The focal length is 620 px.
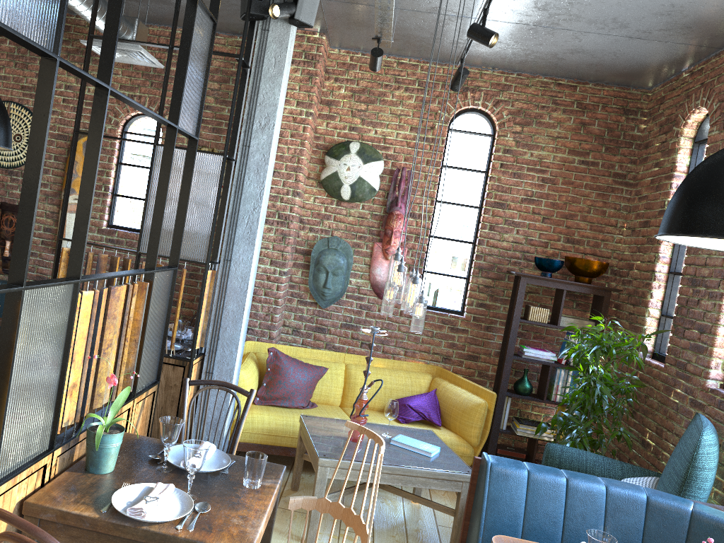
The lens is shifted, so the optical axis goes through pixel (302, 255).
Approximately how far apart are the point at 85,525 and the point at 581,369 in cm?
342

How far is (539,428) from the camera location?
436 cm

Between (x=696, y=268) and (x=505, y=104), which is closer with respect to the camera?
(x=696, y=268)

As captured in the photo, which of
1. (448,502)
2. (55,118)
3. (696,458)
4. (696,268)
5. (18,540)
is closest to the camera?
(18,540)

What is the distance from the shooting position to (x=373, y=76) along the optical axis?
5.35m

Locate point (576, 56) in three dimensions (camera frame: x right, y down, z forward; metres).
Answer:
(2.03, -1.48, 4.64)

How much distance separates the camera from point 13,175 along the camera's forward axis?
227 inches

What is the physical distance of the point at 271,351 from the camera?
4.70 m

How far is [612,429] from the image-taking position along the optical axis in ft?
13.5

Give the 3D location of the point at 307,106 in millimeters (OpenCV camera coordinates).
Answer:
(32, -1212, 5068)

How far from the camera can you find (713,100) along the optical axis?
159 inches

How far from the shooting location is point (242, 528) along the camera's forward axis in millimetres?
2035

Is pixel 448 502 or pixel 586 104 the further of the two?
pixel 586 104

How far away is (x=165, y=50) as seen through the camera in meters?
5.57

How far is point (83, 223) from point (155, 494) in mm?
952

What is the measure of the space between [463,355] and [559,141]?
1969 mm

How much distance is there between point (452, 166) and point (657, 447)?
2.63 meters

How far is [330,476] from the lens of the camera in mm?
3453

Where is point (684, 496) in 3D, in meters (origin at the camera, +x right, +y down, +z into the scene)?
(1.80, 1.14, 2.94)

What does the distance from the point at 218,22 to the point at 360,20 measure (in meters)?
1.31

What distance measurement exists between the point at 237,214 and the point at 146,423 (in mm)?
1436

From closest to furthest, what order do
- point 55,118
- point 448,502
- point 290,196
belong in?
point 448,502
point 290,196
point 55,118

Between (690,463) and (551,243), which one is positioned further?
(551,243)
